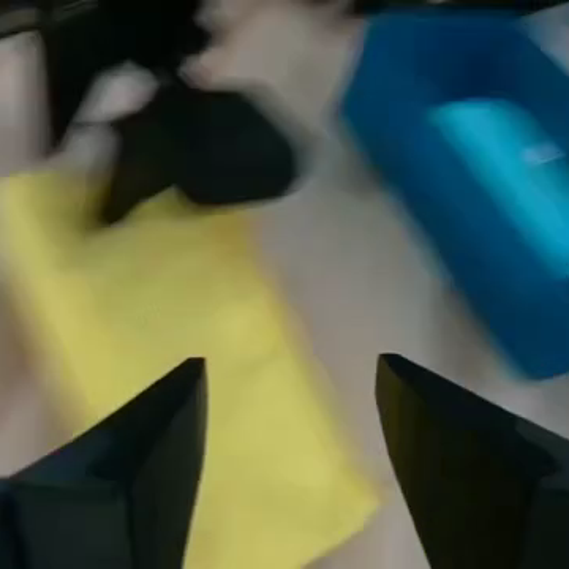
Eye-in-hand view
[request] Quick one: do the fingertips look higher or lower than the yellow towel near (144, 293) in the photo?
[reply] lower
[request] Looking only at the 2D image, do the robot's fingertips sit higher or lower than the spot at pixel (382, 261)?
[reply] lower
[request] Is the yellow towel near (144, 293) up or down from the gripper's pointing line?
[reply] down
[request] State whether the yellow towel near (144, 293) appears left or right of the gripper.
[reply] left
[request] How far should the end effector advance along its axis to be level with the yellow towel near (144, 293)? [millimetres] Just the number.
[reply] 122
